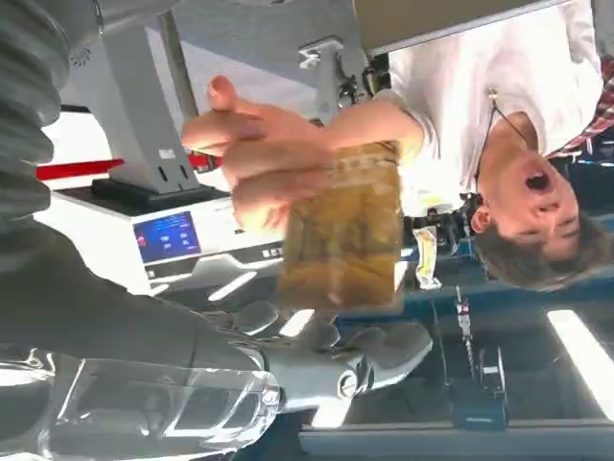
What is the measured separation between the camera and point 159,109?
133.8 cm

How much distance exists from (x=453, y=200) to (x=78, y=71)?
1.56 meters

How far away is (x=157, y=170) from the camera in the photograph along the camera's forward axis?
4.134 feet

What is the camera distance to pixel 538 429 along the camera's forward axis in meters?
2.04

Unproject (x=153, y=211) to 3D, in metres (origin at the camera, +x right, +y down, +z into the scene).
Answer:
(-0.426, -0.052, 1.182)

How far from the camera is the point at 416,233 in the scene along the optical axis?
1938 mm

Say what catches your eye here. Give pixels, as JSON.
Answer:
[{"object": "card", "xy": [342, 226]}]

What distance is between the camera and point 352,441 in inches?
95.12

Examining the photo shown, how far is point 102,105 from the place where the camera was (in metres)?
1.26

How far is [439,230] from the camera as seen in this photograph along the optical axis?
2052mm

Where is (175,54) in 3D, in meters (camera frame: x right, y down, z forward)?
(-0.556, -0.746, 1.788)

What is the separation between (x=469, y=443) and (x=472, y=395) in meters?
0.35

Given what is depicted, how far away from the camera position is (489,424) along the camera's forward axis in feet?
6.53
